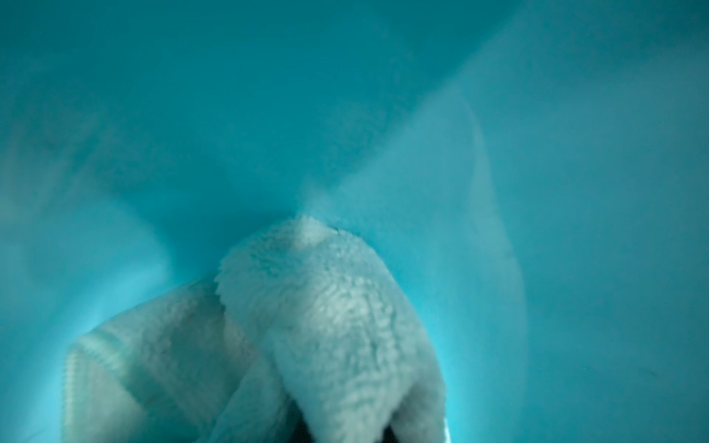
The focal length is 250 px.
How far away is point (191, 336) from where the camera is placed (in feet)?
0.28

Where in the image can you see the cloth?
[338, 307]

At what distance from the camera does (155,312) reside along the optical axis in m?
0.08

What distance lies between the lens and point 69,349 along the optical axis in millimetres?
76

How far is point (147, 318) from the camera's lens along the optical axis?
80mm

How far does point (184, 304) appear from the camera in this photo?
86 mm
